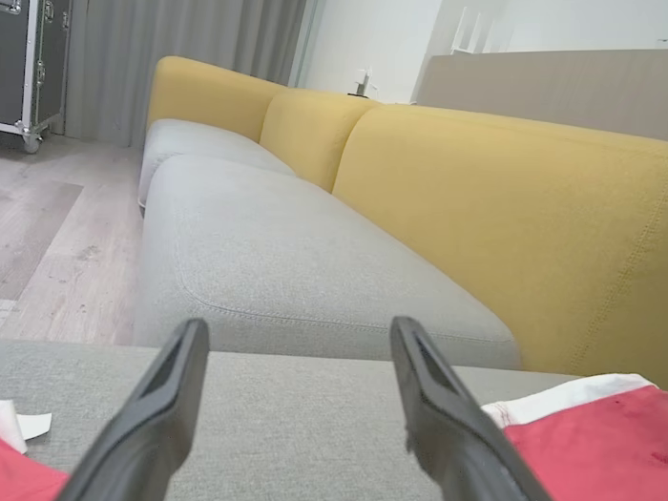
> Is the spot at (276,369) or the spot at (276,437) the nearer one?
spot at (276,437)
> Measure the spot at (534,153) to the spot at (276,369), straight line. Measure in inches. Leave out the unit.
28.2
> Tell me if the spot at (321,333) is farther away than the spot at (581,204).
no
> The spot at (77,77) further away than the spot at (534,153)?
yes
